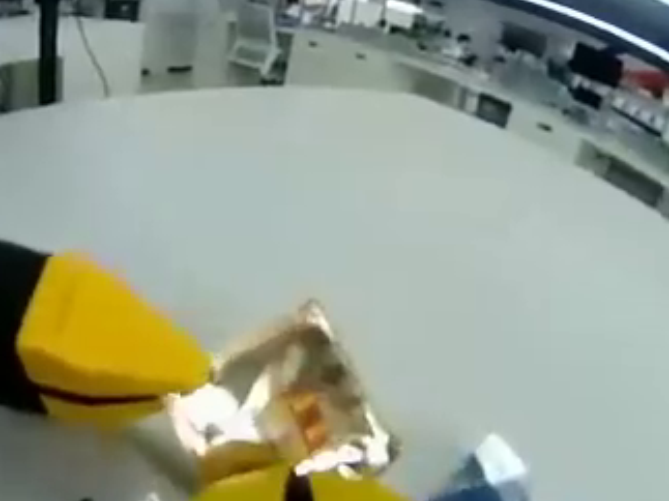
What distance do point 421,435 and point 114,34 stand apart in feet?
7.00

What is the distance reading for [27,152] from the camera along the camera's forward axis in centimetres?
28.7

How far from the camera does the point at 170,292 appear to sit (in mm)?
184

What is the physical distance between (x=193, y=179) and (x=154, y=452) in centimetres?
21.6

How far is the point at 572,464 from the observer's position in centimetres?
14.6

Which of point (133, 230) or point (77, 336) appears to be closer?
point (77, 336)

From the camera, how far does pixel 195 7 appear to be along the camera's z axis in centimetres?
405.3

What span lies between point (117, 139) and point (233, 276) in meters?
0.22

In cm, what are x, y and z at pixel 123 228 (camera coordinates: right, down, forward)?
(-11.6, -1.4, 22.0)

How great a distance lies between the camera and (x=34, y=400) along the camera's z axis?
8.6 centimetres

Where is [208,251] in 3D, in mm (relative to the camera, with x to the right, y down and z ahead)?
(-65, 0, 219)

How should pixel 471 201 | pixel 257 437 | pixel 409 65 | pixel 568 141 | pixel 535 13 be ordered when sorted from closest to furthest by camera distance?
pixel 257 437
pixel 471 201
pixel 568 141
pixel 409 65
pixel 535 13

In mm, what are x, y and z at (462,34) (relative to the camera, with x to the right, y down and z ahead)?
(1549, -2563, 4531)

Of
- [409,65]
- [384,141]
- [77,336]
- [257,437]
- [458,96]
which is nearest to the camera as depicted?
[77,336]

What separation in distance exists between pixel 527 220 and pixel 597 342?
0.18 metres

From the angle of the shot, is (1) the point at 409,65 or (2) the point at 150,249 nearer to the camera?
(2) the point at 150,249

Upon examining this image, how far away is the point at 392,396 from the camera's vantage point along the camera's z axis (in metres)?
0.16

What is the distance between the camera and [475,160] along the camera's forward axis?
535mm

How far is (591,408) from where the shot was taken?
0.18 m

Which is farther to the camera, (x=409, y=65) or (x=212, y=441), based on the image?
(x=409, y=65)

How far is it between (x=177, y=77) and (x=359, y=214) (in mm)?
4427

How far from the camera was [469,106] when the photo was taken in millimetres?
2999

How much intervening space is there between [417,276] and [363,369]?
3.48 inches
